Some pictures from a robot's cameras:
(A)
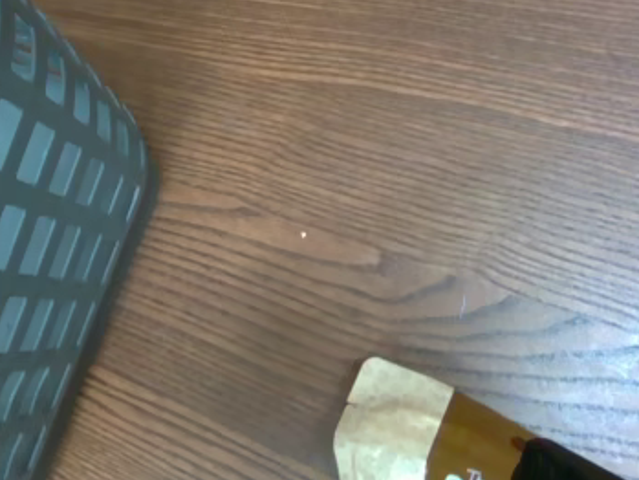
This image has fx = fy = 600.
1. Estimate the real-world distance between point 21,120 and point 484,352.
Around 0.242 m.
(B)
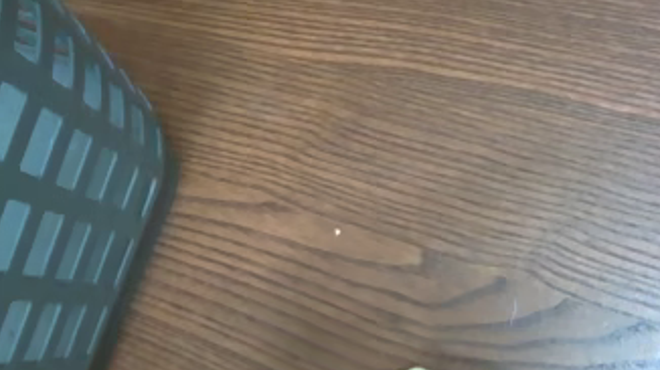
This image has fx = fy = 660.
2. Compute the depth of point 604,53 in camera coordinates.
Around 0.335 m.
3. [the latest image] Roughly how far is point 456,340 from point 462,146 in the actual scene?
Around 0.095 m.
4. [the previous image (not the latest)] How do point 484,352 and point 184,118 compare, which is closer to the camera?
Point 484,352.
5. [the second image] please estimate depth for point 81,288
Around 0.285 m.
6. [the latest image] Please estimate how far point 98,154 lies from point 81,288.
Around 0.064 m.
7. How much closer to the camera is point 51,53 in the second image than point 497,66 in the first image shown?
0.120 m.
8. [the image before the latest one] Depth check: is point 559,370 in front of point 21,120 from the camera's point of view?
No.
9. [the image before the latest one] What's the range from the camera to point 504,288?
Around 0.319 m.
